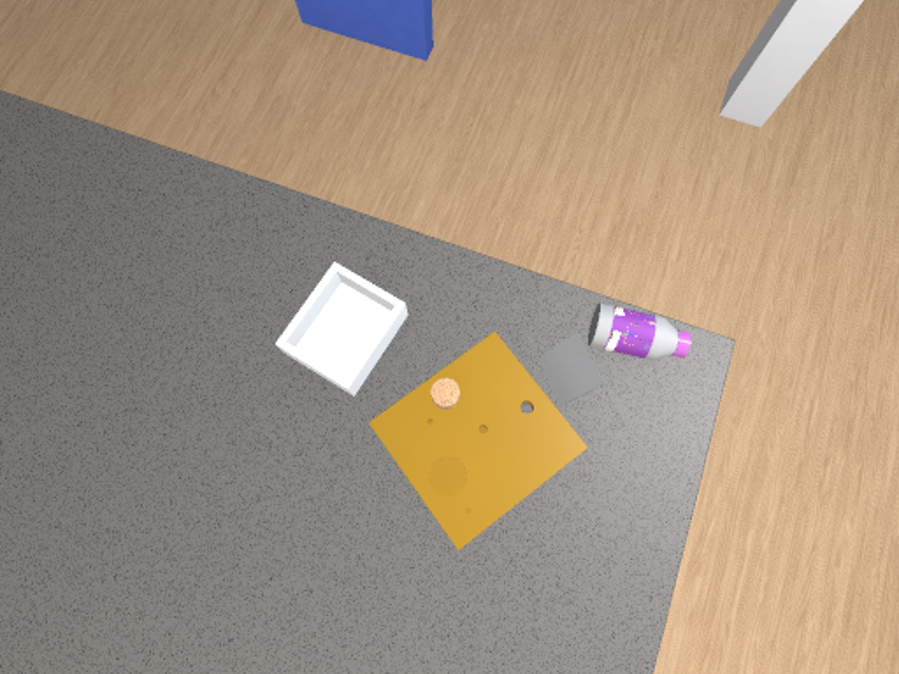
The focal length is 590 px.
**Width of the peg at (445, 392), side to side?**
Roughly 0.031 m.

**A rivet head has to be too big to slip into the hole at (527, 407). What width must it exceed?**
Roughly 0.015 m.

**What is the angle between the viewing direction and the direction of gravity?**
Roughly 16 deg.

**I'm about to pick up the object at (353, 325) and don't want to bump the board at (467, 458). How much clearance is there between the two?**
Roughly 0.037 m.

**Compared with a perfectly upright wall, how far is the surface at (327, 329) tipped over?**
Roughly 90 deg.

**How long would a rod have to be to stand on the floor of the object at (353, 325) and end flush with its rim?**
Roughly 0.034 m.

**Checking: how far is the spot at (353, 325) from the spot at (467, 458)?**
Roughly 0.201 m.

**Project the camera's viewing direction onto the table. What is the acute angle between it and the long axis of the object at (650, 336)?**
Roughly 76 deg.

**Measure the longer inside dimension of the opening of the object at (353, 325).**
Roughly 0.097 m.

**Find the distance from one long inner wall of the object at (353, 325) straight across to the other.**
Roughly 0.079 m.

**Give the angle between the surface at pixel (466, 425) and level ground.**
Roughly 0 deg.

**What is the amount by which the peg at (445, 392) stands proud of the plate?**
Roughly 0.022 m.

